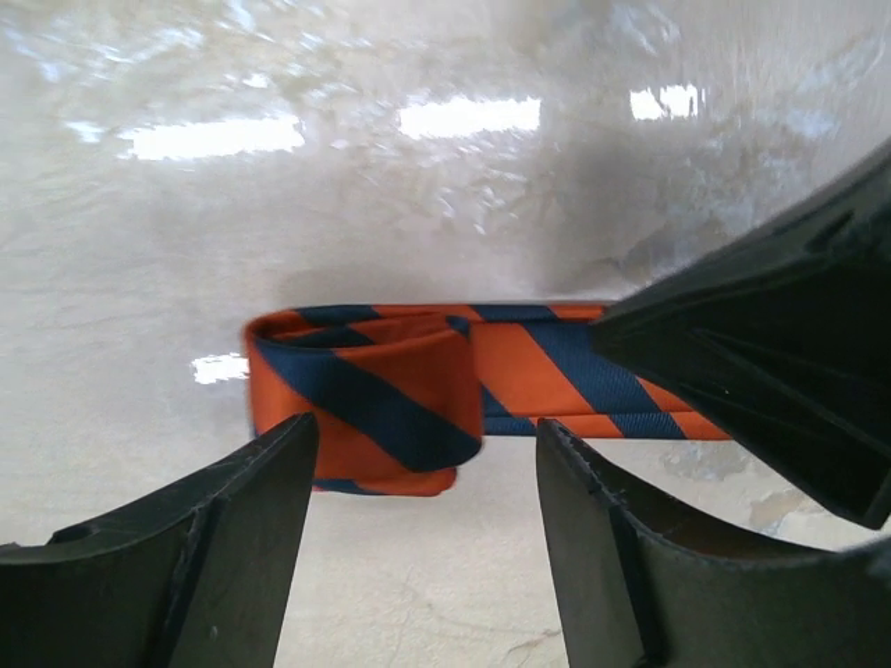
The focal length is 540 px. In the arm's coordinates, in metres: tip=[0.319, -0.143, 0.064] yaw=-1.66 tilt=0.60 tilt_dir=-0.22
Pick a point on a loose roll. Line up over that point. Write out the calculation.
Loose roll: pixel (365, 397)
Going straight down, the gripper lands at: (422, 415)
Gap right in the picture ~ -0.017 m
Gap up in the picture ~ 0.007 m
Picture right, in the arm's axes = (cos(yaw), sin(yaw)) = (cos(-1.66), sin(-1.66)) = (-0.089, -0.996)
Picture up, in the arm's axes = (-sin(yaw), cos(yaw)) = (0.996, -0.089)
Move = gap right * picture right + gap up * picture up = -0.017 * (-0.089, -0.996) + 0.007 * (0.996, -0.089) = (0.008, 0.016) m
Goal = tip + move = (0.319, -0.143) + (0.008, 0.016) = (0.327, -0.127) m
Length of the move = sqrt(0.008**2 + 0.016**2) = 0.018 m
Lined up before the move (within 0.02 m)? 0.018 < 0.02, so yes
